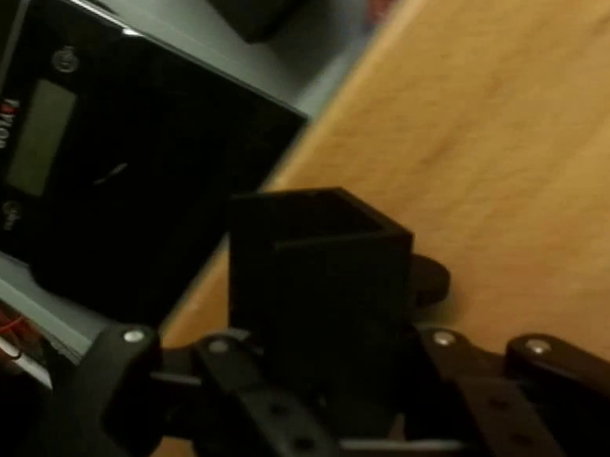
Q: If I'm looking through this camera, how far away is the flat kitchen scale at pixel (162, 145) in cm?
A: 28.0 centimetres
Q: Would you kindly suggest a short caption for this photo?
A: Gripper with a black block over a wooden surface
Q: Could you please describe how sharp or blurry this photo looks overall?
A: Somewhat blurry and soft
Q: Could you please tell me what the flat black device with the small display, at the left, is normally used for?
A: It appears to be a digital scale, which is normally used for weighing things.
